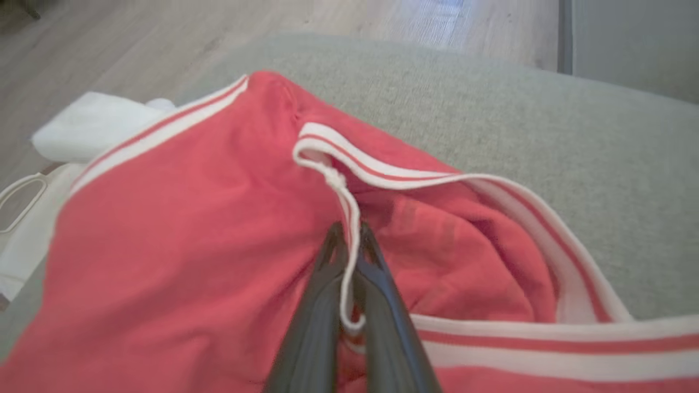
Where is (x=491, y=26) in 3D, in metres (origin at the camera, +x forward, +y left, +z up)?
(0.802, -0.437, 0.561)

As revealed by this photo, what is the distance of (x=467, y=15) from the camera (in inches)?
32.46

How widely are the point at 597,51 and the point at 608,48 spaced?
2.9cm

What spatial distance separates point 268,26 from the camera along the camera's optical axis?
814 mm

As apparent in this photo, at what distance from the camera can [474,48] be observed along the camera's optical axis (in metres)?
0.747

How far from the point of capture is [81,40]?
0.822 m

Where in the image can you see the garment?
(180, 246)

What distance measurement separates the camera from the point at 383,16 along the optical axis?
32.48 inches

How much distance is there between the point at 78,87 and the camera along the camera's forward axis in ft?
2.419

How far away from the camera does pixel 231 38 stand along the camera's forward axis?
2.610 ft

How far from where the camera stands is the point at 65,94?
0.720 meters

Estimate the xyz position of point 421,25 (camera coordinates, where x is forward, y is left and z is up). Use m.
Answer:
(0.809, -0.223, 0.562)
